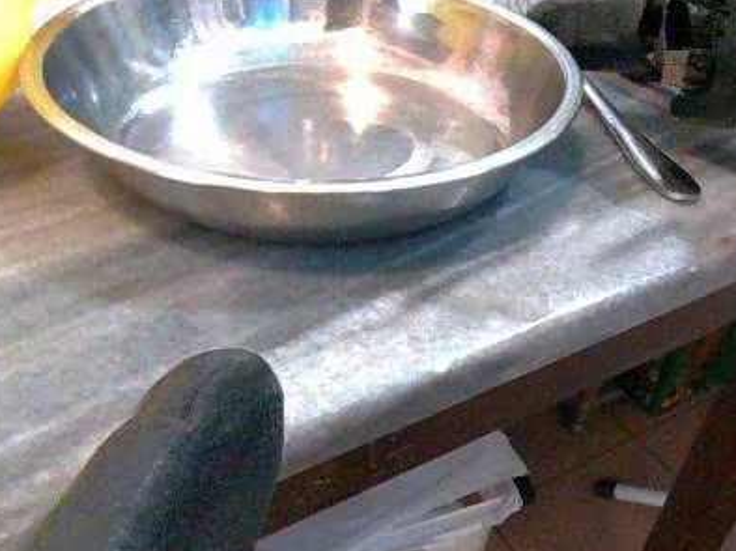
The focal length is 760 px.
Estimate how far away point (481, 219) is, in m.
0.234
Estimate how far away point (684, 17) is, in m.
0.252
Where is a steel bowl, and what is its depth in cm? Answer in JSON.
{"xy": [273, 103], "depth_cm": 26.4}
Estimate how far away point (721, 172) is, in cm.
26.5
